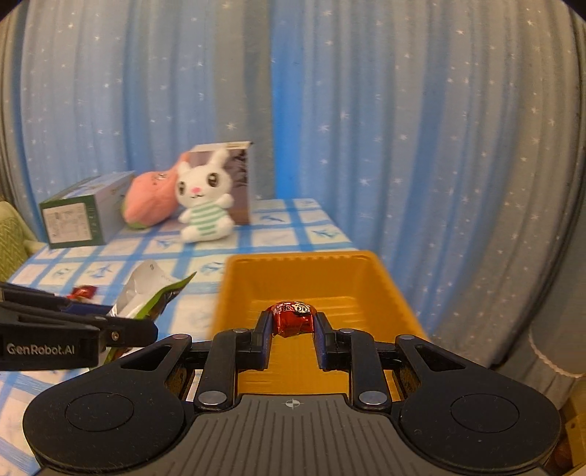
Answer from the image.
the spot at pixel <256, 412> distance from viewpoint:
0.053 metres
viewer distance to the spot at pixel <281, 188>:
0.850 metres
real distance the spot at pixel <193, 41> to the spot at pixel <256, 412>:
0.979 metres
depth to the spot at pixel <297, 392>:
0.272 metres
spatial distance the spot at pixel <405, 236> to the spot at pixel <371, 381>:
0.853 metres
the spot at pixel <405, 236> observed depth:
0.839 metres
